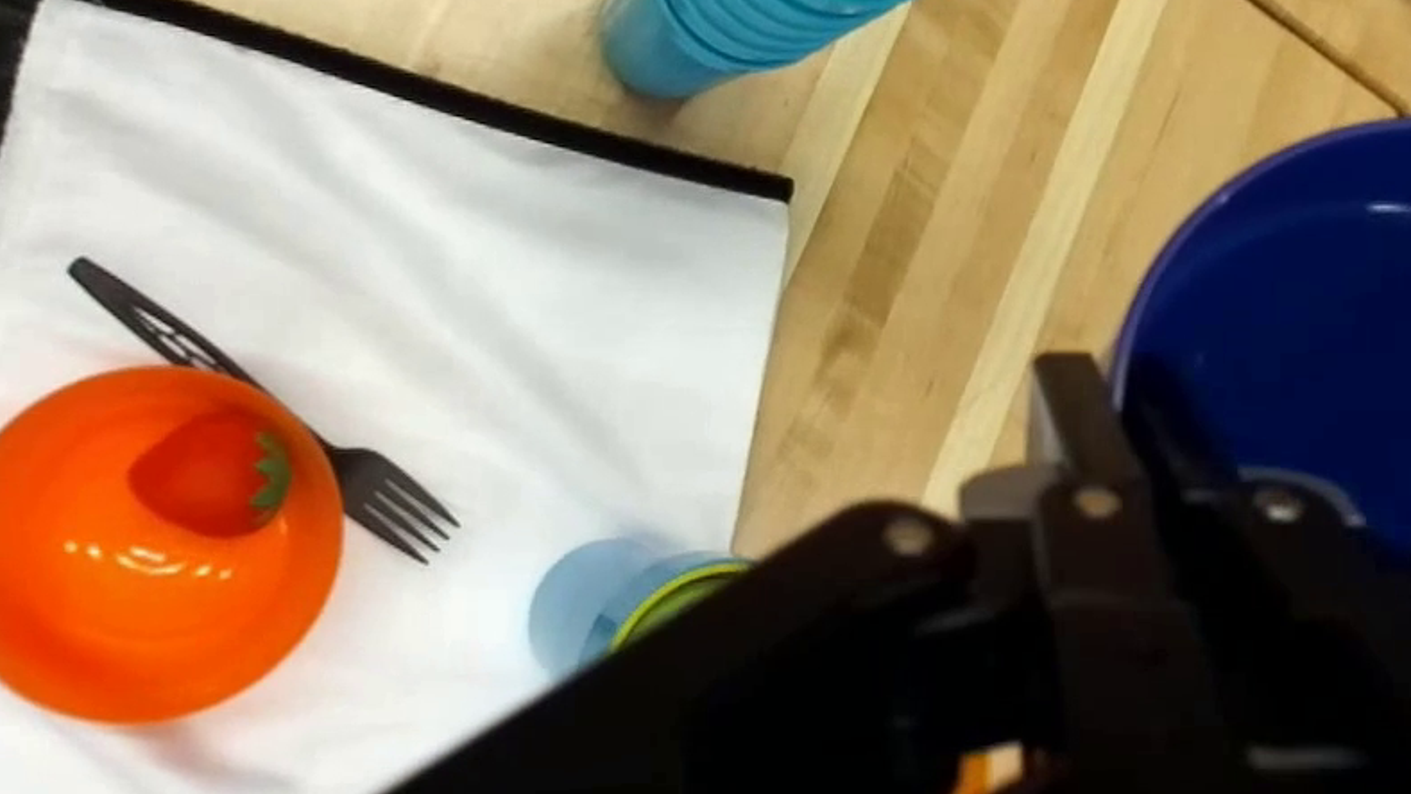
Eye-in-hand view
**Question:** Does the red strawberry at pixel column 213, row 468 need a smaller clear spot on the shelf than the orange bowl at pixel column 128, row 617 before the robot sets it down?
**Answer:** yes

**Question:** Suppose the robot wants the red strawberry at pixel column 213, row 468 dead centre in its view. Should it rotate the camera right or left?
**Answer:** left

**Question:** Is it false that the red strawberry at pixel column 213, row 468 is bigger than the orange bowl at pixel column 128, row 617 in real life?
**Answer:** yes

